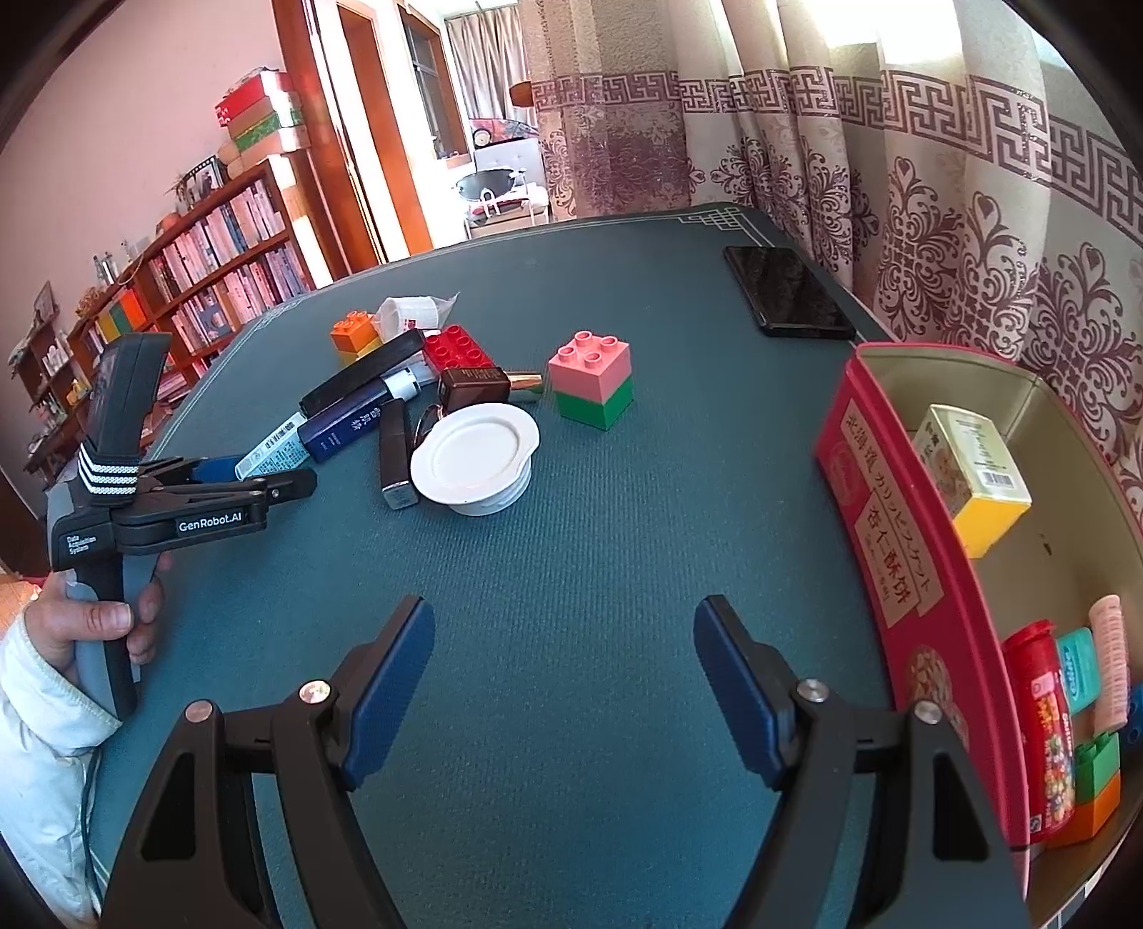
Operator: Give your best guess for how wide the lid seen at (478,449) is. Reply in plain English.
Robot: It measures about 67mm.
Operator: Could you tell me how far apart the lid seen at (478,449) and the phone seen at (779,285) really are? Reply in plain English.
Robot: About 282mm, straight-line.
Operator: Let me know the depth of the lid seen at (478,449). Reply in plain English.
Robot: I'd estimate 219mm.
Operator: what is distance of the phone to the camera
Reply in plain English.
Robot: About 306mm.
